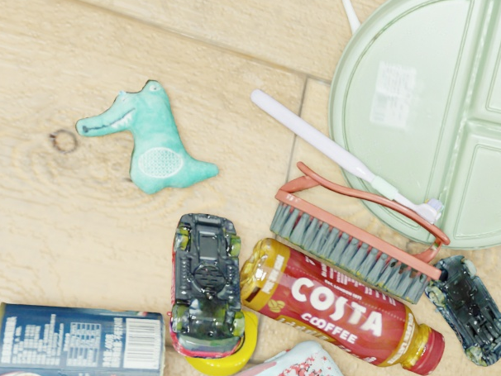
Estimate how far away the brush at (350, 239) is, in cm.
61.9
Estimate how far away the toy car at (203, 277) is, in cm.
56.4
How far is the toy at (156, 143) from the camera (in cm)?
59.1
